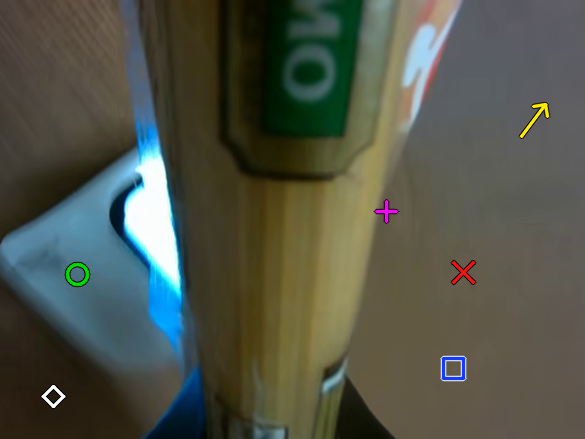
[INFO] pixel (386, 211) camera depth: 0.272 m
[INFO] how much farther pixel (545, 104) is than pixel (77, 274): 0.050 m
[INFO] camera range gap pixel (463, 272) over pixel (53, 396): 0.091 m
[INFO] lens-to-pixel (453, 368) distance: 0.318 m
